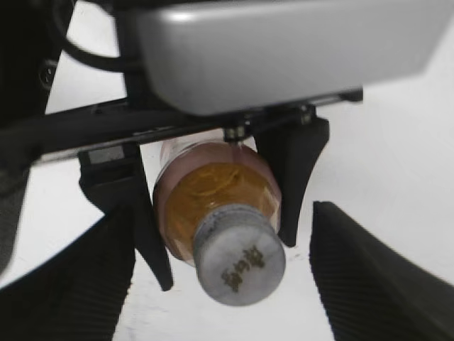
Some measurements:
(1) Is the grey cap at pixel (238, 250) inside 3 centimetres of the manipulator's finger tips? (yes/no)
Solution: yes
